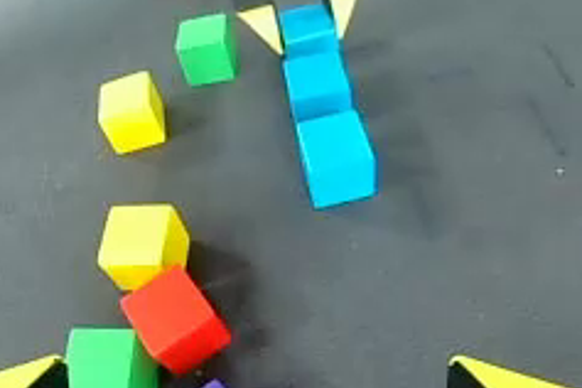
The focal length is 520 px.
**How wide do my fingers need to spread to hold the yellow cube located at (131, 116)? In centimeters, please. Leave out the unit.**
3.5

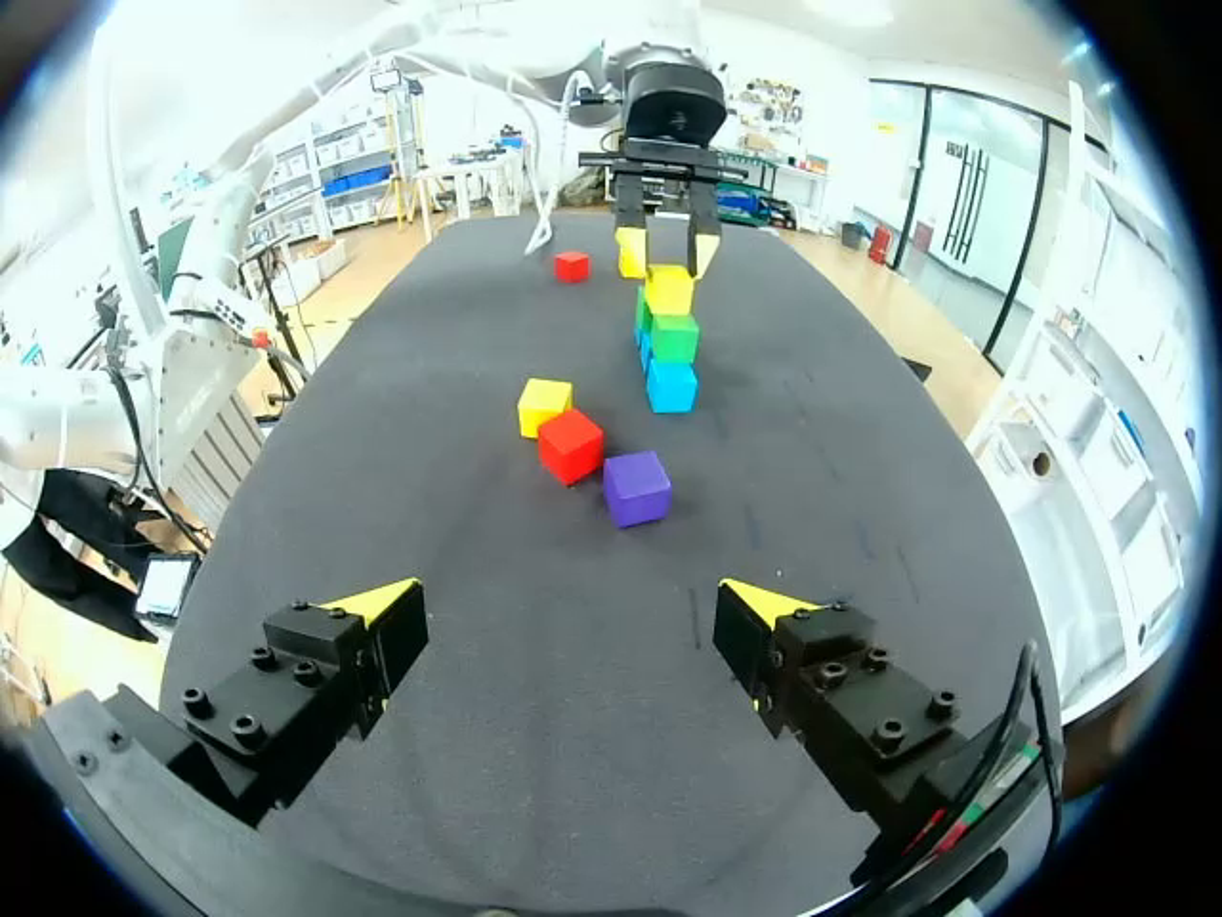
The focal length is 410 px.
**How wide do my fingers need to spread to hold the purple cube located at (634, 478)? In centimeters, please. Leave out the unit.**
3.6

